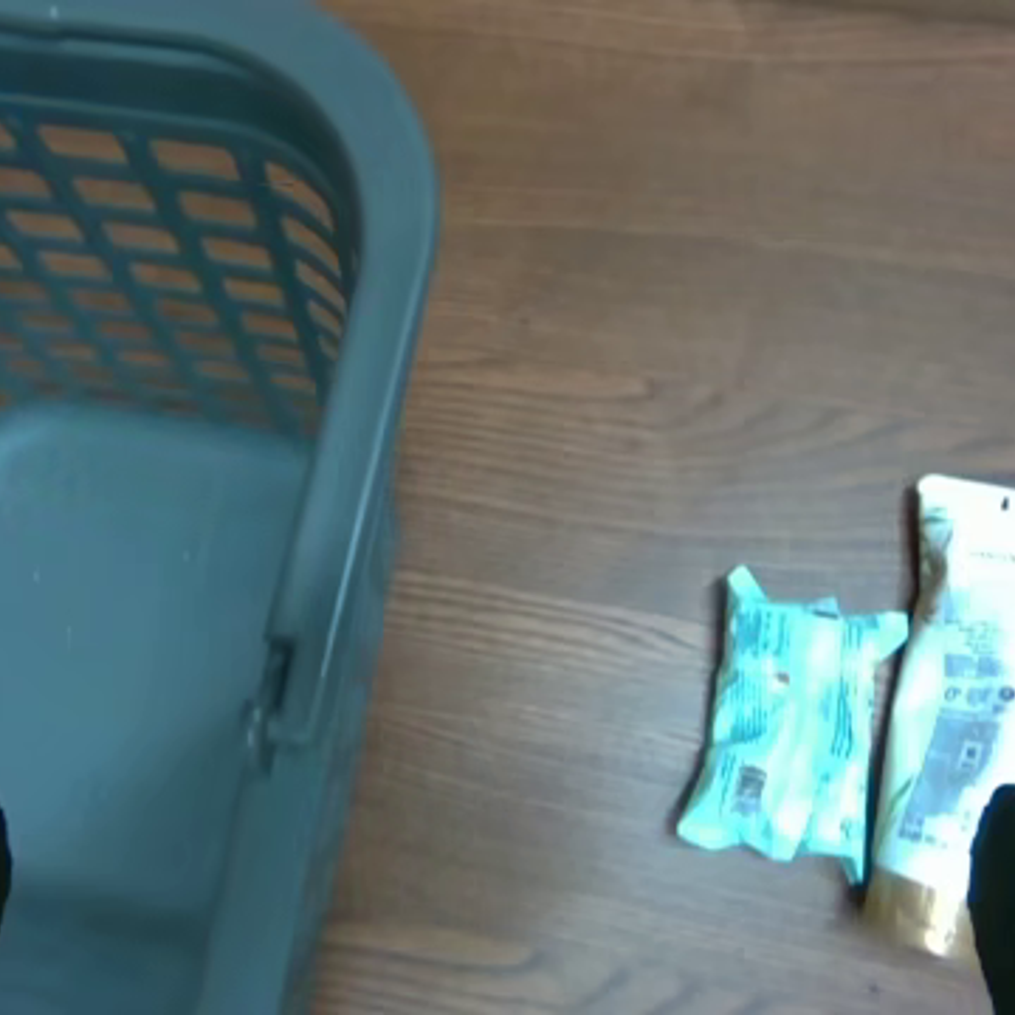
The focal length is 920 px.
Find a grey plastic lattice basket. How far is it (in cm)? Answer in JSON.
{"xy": [1, 243], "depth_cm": 32.4}
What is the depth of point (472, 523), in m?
0.470
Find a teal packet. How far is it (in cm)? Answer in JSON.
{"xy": [776, 802], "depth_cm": 39.8}
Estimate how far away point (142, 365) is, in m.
0.403
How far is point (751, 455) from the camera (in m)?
0.470
